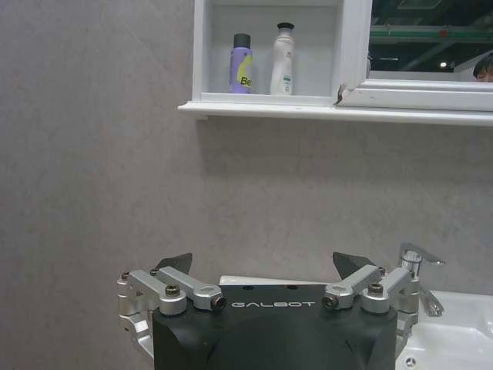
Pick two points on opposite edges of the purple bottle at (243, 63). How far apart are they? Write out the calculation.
Real size ≈ 4.3 cm
Edge pixels: (231, 63), (251, 64)
Size in pixels = sqrt((251 - 231)^2 + (64 - 63)^2) = 20 px
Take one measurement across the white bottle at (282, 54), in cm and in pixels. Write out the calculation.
Real size ≈ 14.1 cm
Edge pixels: (281, 94), (283, 22)
Size in pixels = sqrt((283 - 281)^2 + (94 - 22)^2) = 72 px
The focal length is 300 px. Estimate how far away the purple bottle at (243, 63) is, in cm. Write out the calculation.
Distance = focal length * real size / size in pixels = 300 * 4.3 / 20 = 64.5 cm
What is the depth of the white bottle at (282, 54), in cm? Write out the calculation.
Distance = focal length * real size / size in pixels = 300 * 14.1 / 72 = 58.8 cm
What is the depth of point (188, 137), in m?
0.703
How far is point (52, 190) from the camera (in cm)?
75.1
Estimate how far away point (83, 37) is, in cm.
69.4
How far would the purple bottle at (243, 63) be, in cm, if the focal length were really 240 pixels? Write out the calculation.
Distance = focal length * real size / size in pixels = 240 * 4.3 / 20 = 51.6 cm
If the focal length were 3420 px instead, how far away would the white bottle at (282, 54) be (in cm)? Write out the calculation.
Distance = focal length * real size / size in pixels = 3420 * 14.1 / 72 = 669.8 cm
